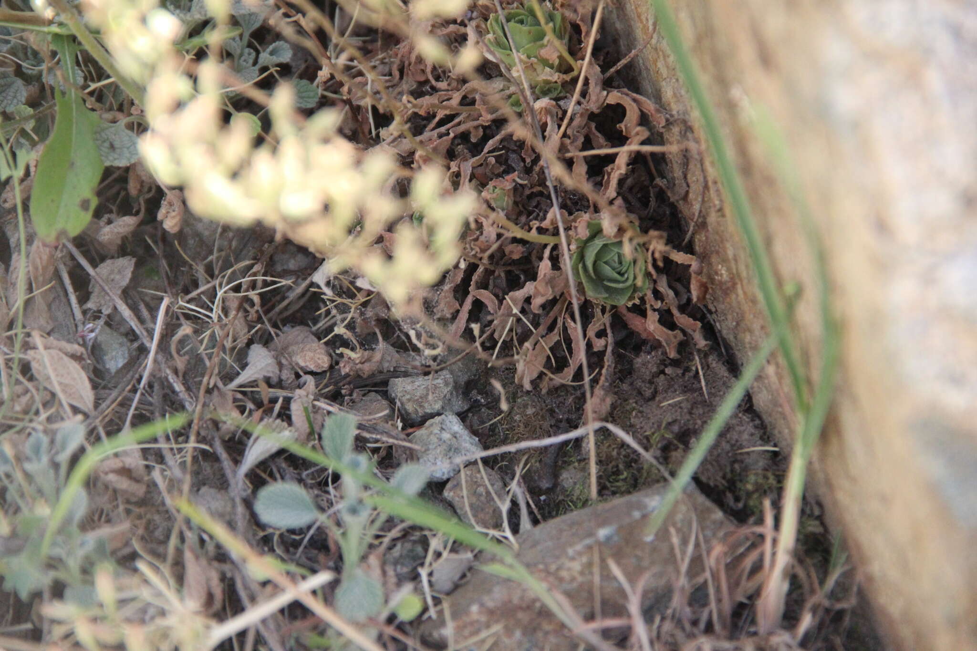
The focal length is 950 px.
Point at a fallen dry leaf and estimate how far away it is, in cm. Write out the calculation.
Location: (63, 377)
Endpoints: (28, 350), (94, 405)
Apparent size = √((94 − 28)² + (405 − 350)²) = 86 px
Actual size ≈ 2.7 cm
Distance = focal length × actual size / apparent size = 950 × 2.7 / 86 = 29.8 cm
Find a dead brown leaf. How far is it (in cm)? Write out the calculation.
Location: (200, 583)
Endpoints: (188, 543), (210, 612)
Apparent size = √((210 − 188)² + (612 − 543)²) = 72 px
Actual size ≈ 2.0 cm
Distance = focal length × actual size / apparent size = 950 × 2.0 / 72 = 26.4 cm
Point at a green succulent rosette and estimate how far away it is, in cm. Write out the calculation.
Location: (608, 267)
Endpoints: (582, 240), (633, 295)
Apparent size = √((633 − 582)² + (295 − 240)²) = 75 px
Actual size ≈ 2.4 cm
Distance = focal length × actual size / apparent size = 950 × 2.4 / 75 = 30.4 cm
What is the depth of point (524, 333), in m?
0.32
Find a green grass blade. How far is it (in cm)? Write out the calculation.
Location: (711, 431)
Endpoints: (649, 535), (782, 328)
Apparent size = √((782 − 649)² + (535 − 328)²) = 246 px
Actual size ≈ 6.1 cm
Distance = focal length × actual size / apparent size = 950 × 6.1 / 246 = 23.6 cm
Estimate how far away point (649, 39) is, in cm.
30.5
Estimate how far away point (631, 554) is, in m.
0.26
